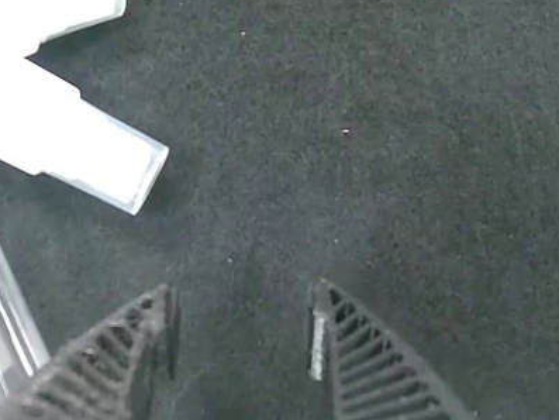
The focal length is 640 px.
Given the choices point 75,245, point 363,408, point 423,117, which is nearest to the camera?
point 363,408

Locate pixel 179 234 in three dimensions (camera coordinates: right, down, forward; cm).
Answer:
(-2.6, 0.6, 16.2)

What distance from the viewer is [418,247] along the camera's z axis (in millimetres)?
179

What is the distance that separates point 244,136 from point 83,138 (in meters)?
0.04

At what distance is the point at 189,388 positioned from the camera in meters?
0.15

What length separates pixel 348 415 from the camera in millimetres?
97

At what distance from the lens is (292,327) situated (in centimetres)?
16.4

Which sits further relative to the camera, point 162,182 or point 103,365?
point 162,182

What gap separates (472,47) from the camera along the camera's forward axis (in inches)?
7.81

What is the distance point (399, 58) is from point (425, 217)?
0.05 m

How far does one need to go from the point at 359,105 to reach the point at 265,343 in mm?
72

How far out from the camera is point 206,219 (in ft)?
0.54

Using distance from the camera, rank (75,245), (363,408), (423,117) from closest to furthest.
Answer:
(363,408)
(75,245)
(423,117)

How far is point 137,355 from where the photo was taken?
10.7 cm

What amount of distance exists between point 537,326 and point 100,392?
5.17 inches

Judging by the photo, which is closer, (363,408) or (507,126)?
(363,408)

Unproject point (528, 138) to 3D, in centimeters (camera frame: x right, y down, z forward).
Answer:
(7.4, -2.1, 19.7)

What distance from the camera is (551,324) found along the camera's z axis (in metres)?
0.18

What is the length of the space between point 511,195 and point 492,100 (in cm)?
2.9

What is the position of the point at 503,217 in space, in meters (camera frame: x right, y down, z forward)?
(0.064, 0.002, 0.188)

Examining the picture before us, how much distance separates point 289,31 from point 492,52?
0.06 meters

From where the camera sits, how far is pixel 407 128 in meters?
0.19

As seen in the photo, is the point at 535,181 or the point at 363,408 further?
the point at 535,181
